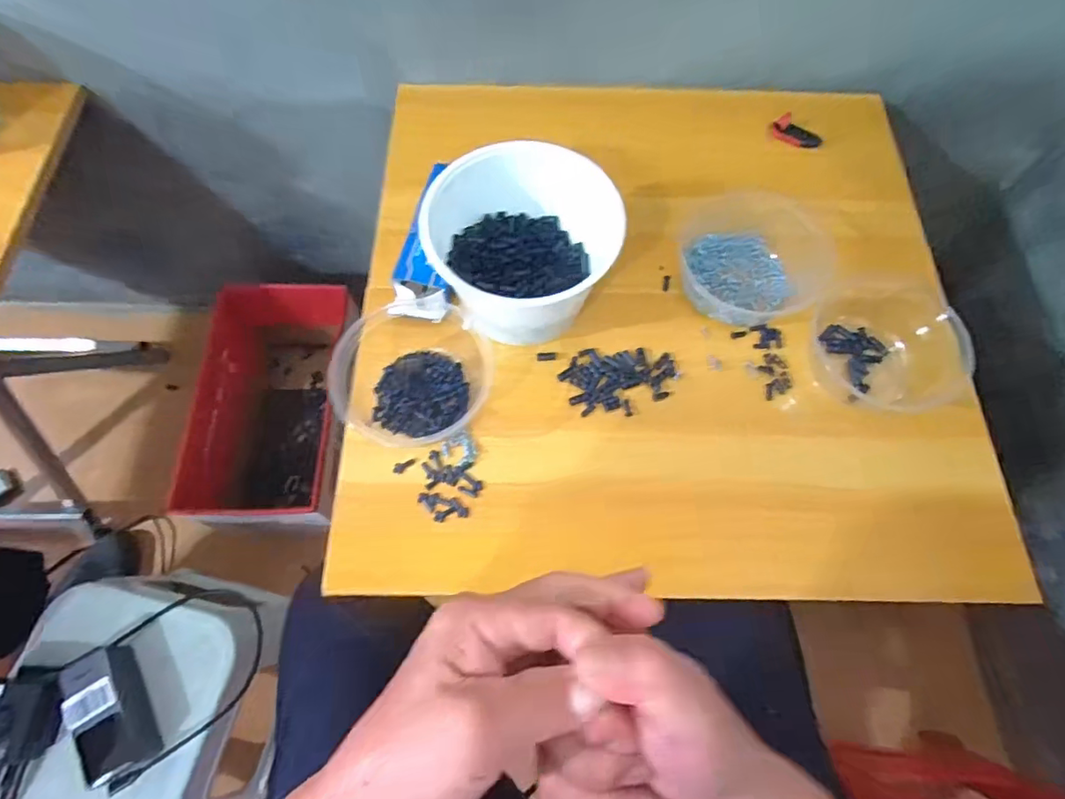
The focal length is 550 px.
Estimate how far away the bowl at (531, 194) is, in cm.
50.1
